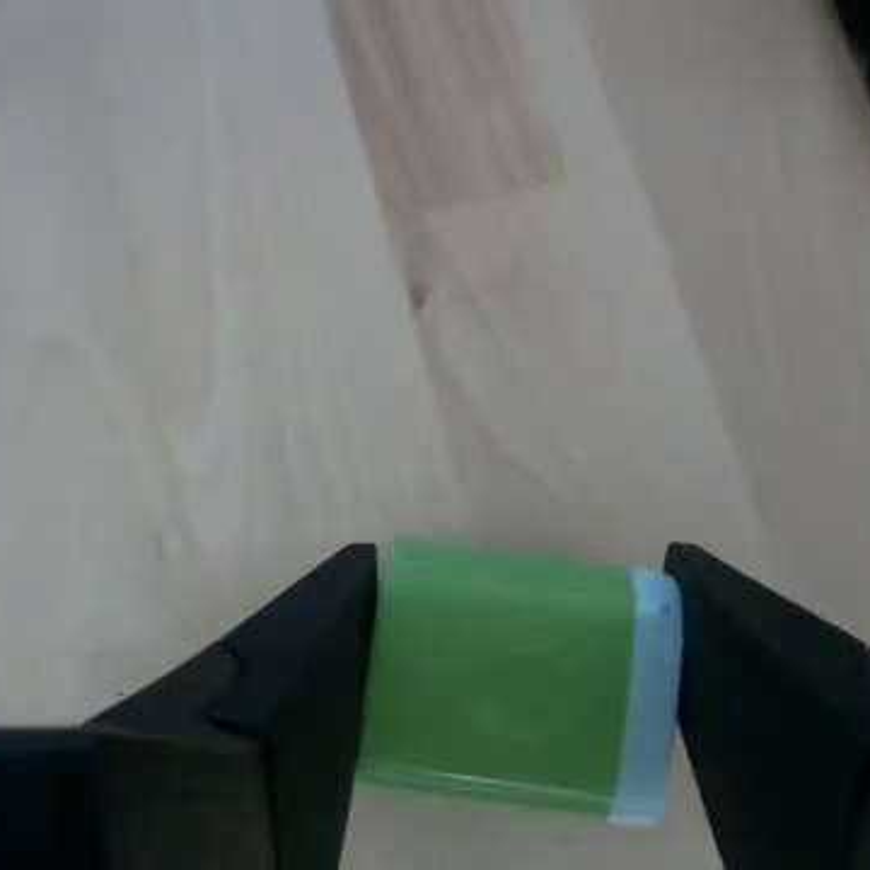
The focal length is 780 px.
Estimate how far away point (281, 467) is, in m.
0.137
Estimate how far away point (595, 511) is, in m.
0.135
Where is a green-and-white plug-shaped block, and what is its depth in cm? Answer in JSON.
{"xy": [525, 641], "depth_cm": 9.0}
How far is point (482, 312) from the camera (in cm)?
14.1
